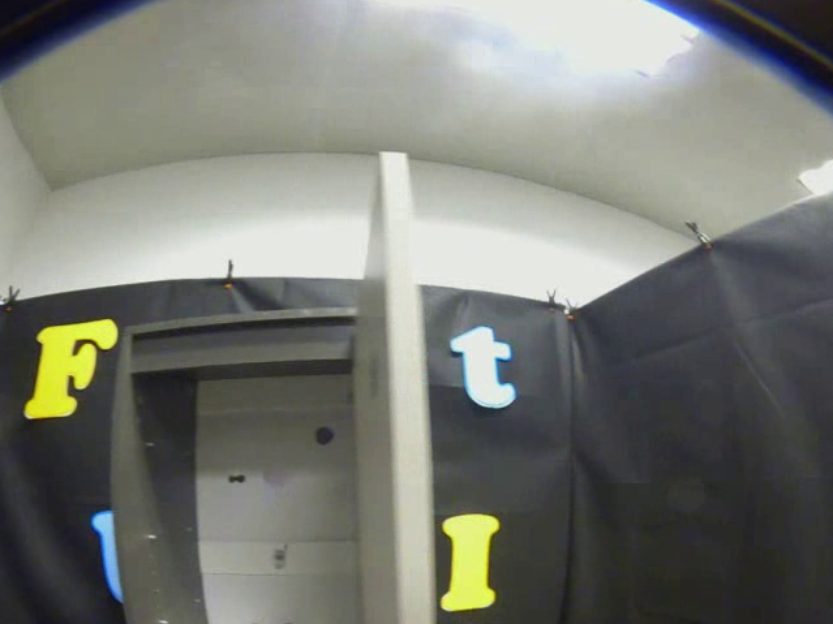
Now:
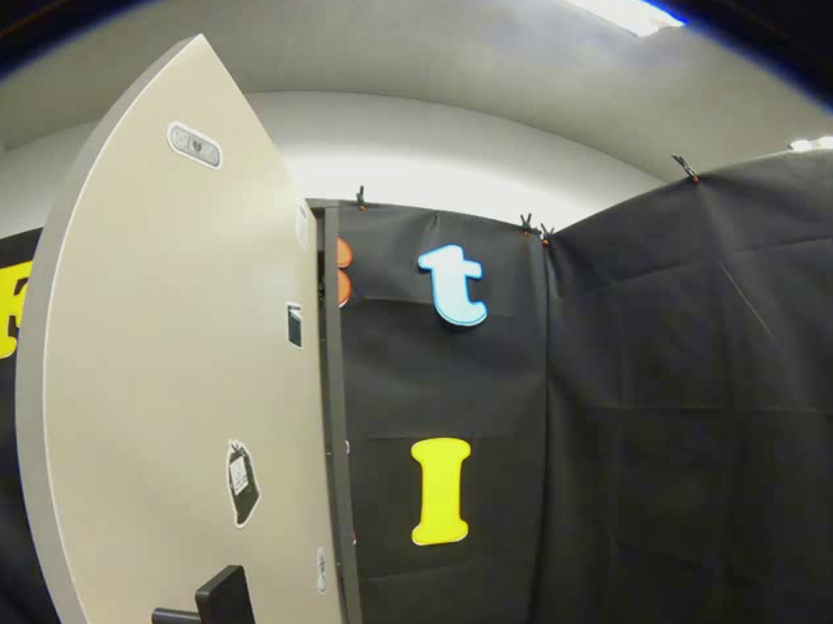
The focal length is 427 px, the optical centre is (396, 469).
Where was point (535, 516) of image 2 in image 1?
[558, 584]
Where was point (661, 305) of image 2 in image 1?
[677, 381]
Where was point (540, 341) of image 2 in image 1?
[565, 420]
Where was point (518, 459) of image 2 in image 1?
[543, 532]
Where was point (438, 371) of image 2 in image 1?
[469, 452]
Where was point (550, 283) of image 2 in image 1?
[575, 360]
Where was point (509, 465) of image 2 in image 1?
[535, 539]
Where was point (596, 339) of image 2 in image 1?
[616, 415]
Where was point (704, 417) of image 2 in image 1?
[717, 488]
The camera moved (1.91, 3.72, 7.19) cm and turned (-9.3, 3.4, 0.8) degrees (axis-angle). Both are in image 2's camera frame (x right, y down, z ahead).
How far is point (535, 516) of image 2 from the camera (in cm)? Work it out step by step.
Same point in image 1: (558, 584)
Lens distortion: too large to triangulate
Depth ≈ 117.5 cm
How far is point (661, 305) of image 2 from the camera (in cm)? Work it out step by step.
Same point in image 1: (677, 381)
Lens distortion: too large to triangulate
Depth ≈ 76.9 cm
